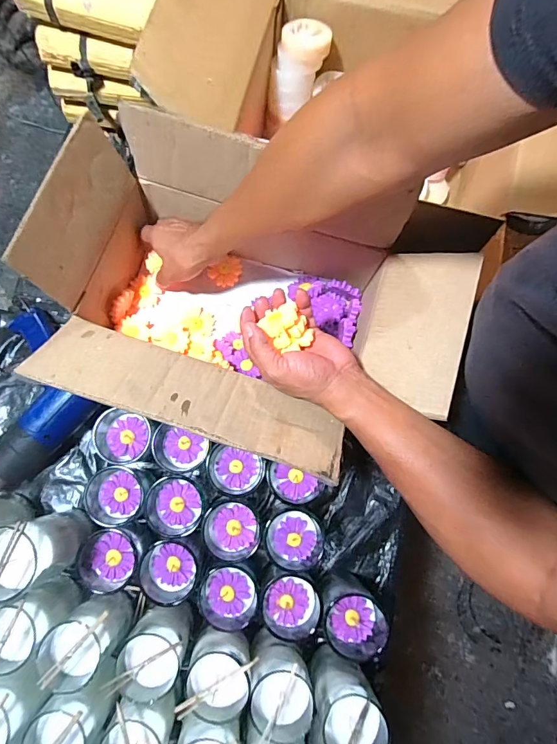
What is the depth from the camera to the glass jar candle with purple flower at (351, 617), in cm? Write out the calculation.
Opposite edges: (325, 577), (374, 658)
Actual span parallel to the image plane ≈ 11.8 cm
Apparent span = √((374 − 325)² + (658 − 577)²) = 95 px
Focal length ≈ 400 px
Depth = focal length × actual span / apparent span = 400 × 11.8 / 95 = 49.7 cm
